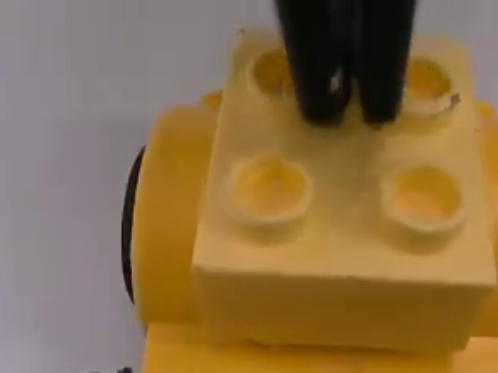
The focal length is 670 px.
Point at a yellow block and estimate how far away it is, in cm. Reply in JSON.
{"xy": [344, 236], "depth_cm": 7.3}
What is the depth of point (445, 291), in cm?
7.2
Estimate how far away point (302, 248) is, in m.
0.072
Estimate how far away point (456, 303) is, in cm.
7.3
